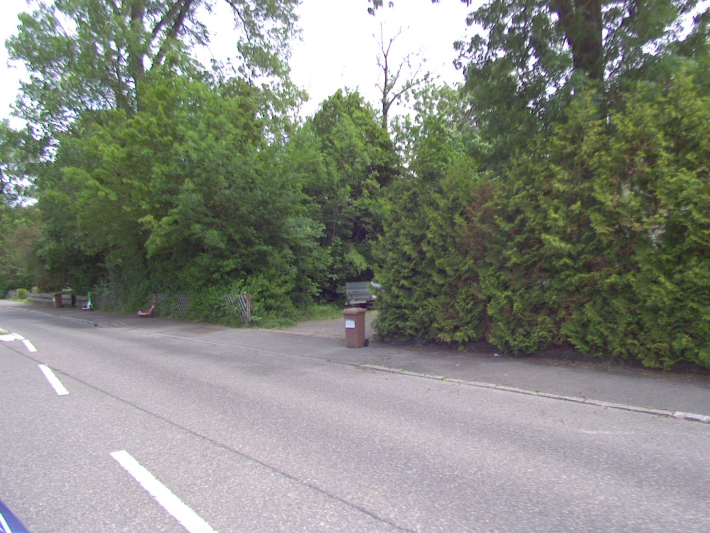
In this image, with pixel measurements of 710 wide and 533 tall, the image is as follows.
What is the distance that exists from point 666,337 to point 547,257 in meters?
2.36

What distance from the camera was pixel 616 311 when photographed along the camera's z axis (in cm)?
828

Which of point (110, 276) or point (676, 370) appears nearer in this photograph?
point (676, 370)

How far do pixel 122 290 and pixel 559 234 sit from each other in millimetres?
23032

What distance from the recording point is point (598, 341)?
8.16 m

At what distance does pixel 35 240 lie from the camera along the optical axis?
30365mm

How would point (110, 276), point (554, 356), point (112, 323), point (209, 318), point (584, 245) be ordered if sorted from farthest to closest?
point (110, 276), point (112, 323), point (209, 318), point (554, 356), point (584, 245)

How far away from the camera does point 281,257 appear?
727 inches

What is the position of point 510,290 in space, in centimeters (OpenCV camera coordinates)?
(316, 47, 960)

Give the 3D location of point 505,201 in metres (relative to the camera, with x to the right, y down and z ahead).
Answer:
(3.06, -1.28, 9.59)

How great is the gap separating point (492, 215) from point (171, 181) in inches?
505

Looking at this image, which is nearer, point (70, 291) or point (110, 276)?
point (110, 276)

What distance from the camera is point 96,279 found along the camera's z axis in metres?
28.5

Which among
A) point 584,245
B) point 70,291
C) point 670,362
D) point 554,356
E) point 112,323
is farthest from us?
point 70,291

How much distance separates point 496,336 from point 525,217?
7.75 ft

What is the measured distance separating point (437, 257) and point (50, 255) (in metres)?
25.4

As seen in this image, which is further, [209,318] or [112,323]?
[112,323]

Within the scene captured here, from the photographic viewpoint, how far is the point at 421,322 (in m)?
10.8

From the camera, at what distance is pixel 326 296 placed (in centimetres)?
2543

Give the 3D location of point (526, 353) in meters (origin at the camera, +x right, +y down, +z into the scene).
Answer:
(3.35, 1.65, 9.21)

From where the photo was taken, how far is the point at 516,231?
9.40 m

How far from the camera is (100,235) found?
23.6 meters

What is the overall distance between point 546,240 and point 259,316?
11.3 metres
